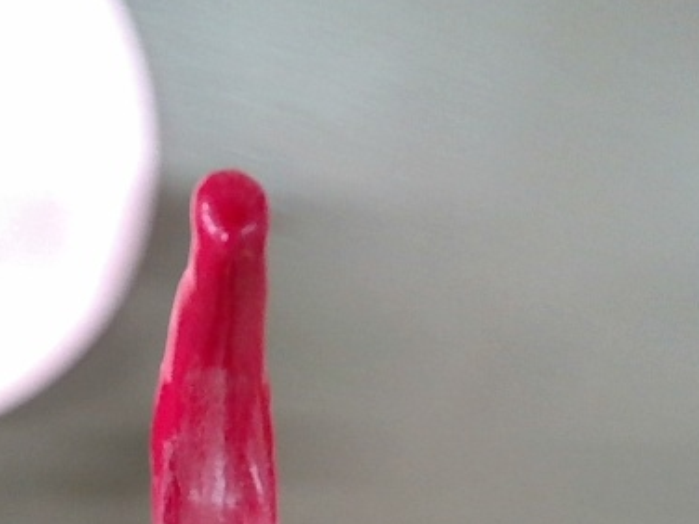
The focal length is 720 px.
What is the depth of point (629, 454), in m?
0.31
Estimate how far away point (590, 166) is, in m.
0.27
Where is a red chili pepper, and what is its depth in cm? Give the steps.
Pixel: (212, 422)
Endpoints: (153, 479), (274, 476)
Size in pixels = sqrt((274 - 153)^2 + (479 - 476)^2) = 121 px
Actual size ≈ 2.4 cm
Distance from the camera = focal length * actual size / size in pixels = 720 * 2.4 / 121 = 14.3 cm
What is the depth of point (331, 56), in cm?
24.9
